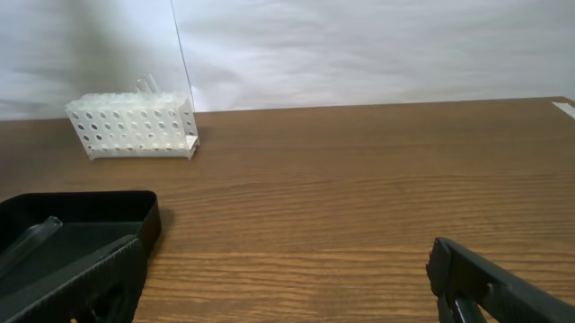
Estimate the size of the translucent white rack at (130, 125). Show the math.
True size ~ 18.5 cm
Edges: (74, 125), (195, 125)
Size in pixels = 195 - 74 = 121 px
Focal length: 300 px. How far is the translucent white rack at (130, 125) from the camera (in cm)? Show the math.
Depth = focal length * true size / size in pixels = 300 * 18.5 / 121 = 45.9 cm
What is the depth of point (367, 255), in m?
0.297
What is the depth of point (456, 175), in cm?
40.2
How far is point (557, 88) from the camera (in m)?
0.596
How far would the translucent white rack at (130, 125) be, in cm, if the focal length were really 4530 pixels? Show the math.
Depth = focal length * true size / size in pixels = 4530 * 18.5 / 121 = 692.6 cm
